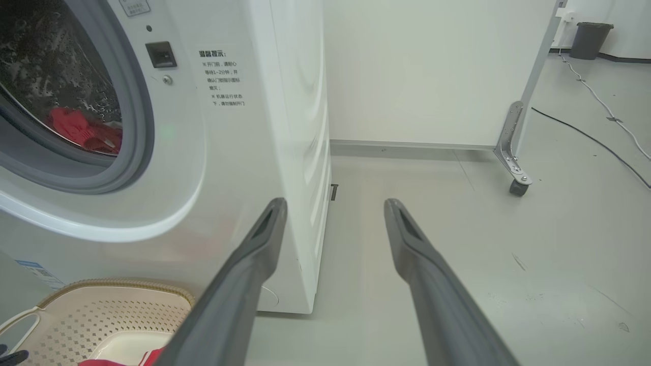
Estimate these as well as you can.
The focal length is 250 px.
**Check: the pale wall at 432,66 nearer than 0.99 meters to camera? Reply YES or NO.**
YES

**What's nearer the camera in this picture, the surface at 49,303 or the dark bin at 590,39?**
the surface at 49,303

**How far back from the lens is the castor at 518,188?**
0.695 meters

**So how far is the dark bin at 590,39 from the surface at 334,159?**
2.646 meters

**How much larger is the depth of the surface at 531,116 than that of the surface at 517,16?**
0.551 meters

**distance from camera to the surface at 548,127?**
1.034 meters

